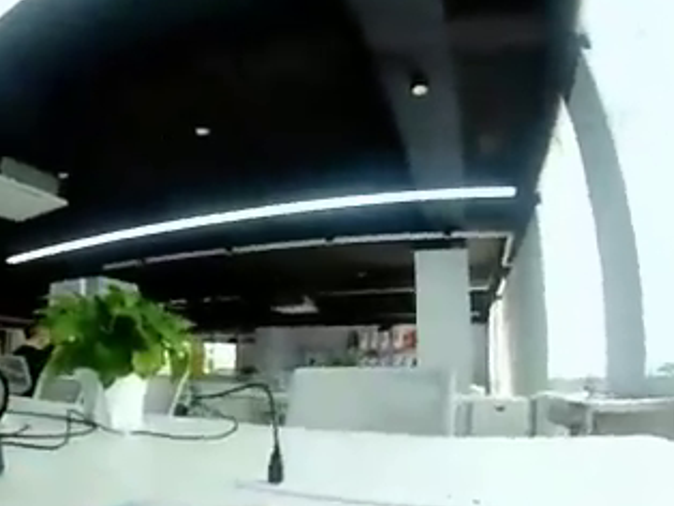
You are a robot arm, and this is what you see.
| the surface at (428, 176) camera range | 13.0 feet |
| direct distance the surface at (340, 185)–the surface at (428, 176) | 2.6 feet |
| range offset the surface at (335, 417) behind the surface at (1, 504) | 2.8 feet |
| straight-line distance the surface at (1, 504) to the surface at (54, 18) | 8.8 feet |
| lens-to-surface at (54, 18) distance | 6.6 feet |
| sensor-to-surface at (614, 232) distance | 6.9 feet |
| the surface at (333, 324) depth value | 17.8 feet |
